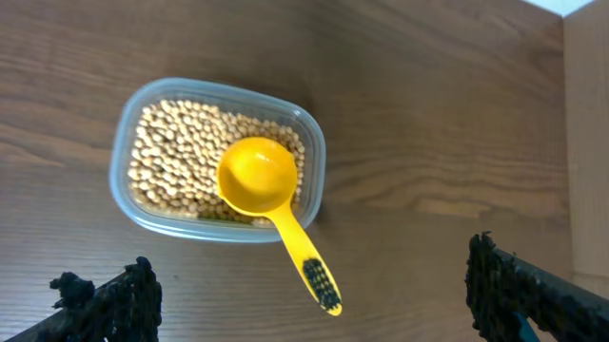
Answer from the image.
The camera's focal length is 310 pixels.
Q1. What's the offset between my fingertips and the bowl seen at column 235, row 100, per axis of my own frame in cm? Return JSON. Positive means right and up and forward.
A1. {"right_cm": -5.5, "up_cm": 1.8, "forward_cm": 18.1}

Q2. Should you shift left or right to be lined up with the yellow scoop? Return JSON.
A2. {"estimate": "left"}

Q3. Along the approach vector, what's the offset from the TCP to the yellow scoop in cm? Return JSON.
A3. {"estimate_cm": 16.4}

